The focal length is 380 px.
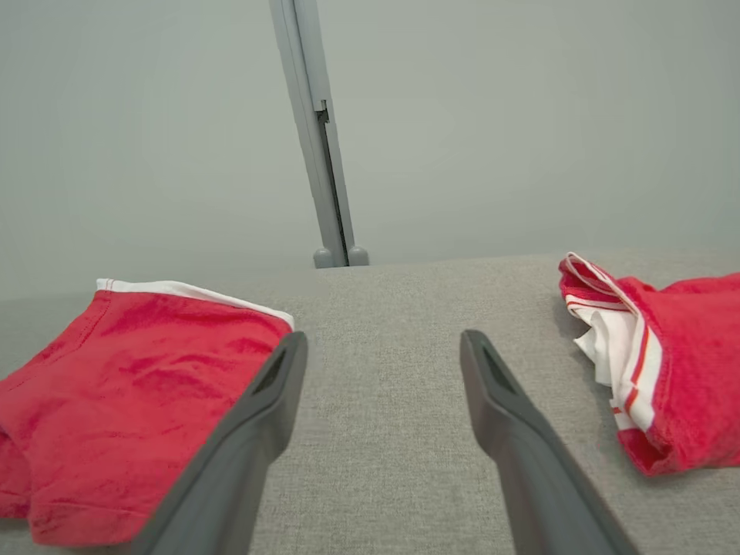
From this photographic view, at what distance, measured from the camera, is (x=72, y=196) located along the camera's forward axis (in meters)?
0.776

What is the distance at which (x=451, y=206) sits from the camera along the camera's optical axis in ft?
2.396

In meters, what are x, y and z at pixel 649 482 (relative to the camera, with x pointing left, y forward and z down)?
(-0.141, 0.178, 0.103)

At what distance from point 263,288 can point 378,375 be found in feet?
0.646

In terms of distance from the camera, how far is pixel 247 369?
0.236 metres

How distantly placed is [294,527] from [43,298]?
1.580 ft

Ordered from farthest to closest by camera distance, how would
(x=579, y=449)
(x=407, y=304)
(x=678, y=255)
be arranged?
1. (x=678, y=255)
2. (x=407, y=304)
3. (x=579, y=449)

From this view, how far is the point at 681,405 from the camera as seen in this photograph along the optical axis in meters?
0.180

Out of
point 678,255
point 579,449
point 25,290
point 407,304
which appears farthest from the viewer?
point 25,290

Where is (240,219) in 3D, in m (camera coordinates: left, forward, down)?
(0.258, 0.775, -0.114)

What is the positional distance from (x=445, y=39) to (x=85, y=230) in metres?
0.785

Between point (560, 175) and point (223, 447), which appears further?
point (560, 175)

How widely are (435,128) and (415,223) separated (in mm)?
172

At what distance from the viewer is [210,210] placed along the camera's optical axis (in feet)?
2.529

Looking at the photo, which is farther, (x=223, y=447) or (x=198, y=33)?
(x=198, y=33)

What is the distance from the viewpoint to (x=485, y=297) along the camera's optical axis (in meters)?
0.343

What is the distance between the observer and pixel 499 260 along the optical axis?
421 millimetres

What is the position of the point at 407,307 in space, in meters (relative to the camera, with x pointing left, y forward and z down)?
(-0.033, 0.341, 0.027)

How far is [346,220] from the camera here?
76.3 cm

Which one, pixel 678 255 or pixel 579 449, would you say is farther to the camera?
pixel 678 255

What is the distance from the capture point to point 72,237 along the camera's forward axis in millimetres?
825

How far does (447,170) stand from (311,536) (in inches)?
24.81

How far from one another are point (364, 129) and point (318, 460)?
58.2cm
